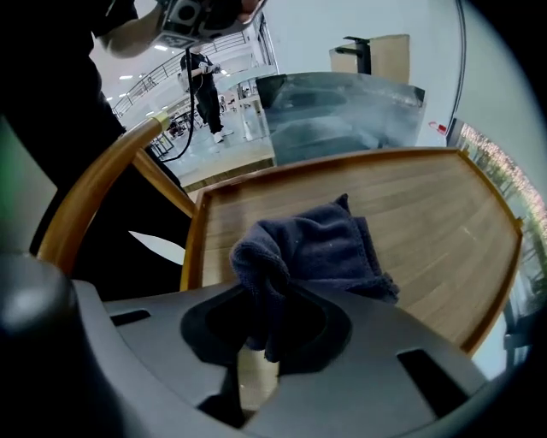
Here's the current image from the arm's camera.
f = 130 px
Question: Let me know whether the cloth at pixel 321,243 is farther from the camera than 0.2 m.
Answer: nope

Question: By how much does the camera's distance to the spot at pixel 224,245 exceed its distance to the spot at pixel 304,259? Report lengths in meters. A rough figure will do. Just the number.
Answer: 0.03

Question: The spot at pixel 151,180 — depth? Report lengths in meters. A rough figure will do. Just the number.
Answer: 0.11

